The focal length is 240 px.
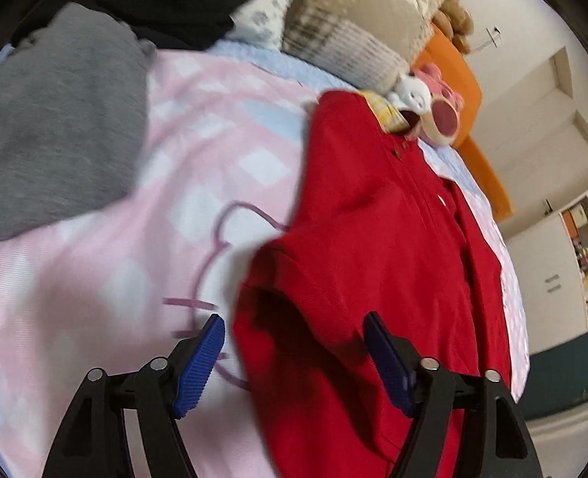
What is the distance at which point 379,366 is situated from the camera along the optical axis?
8.5 cm

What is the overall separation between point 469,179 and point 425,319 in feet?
3.347

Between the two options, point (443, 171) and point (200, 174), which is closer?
point (200, 174)

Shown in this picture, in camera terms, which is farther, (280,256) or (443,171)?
(443,171)

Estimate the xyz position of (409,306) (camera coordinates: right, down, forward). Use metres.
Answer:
(0.098, 0.055, 0.179)

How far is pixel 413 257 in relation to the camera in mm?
214

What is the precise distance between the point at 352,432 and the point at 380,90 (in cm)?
70.3

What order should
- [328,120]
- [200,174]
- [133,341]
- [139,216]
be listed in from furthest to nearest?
[328,120], [200,174], [139,216], [133,341]

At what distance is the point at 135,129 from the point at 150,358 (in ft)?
0.530

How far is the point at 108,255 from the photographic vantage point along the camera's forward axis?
0.369 feet

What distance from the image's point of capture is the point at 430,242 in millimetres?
253

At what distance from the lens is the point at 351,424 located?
0.107 m

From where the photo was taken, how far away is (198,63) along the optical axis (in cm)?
24.2

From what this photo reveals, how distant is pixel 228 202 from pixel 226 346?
3.65 inches

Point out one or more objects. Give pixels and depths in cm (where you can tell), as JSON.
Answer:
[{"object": "red garment", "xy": [387, 236]}, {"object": "pink checked bedsheet", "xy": [134, 240], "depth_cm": 12.3}, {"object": "grey garment", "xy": [57, 124]}]

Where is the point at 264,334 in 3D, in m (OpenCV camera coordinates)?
(-0.016, 0.053, 0.124)

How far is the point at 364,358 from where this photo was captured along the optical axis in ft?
0.342

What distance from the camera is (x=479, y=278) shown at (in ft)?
0.965
